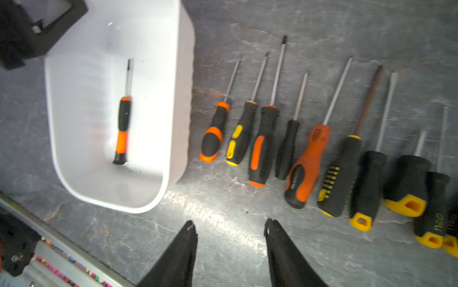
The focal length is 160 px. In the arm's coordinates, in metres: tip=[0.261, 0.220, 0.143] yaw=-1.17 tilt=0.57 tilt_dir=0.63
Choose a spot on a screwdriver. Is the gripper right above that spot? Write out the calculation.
Screwdriver: at (122, 128)
Going straight down, the gripper lands at: (244, 188)
Offset right in the picture ≈ -0.180 m
Offset up in the picture ≈ 0.077 m
Picture right, in the arm's axes = (cos(yaw), sin(yaw)) = (cos(-1.17), sin(-1.17)) = (0.390, -0.921)
Picture up, in the arm's axes = (-sin(yaw), cos(yaw)) = (0.921, 0.390)
Move = offset right · picture right + offset up · picture up = -0.180 · (0.390, -0.921) + 0.077 · (0.921, 0.390) = (0.001, 0.196) m
Target = tip + move = (0.261, 0.220) + (0.001, 0.196) = (0.262, 0.416) m
Distance to move = √(0.001² + 0.196²) = 0.196 m
Lined up (within 0.02 m)? 0.196 ≥ 0.02, so no
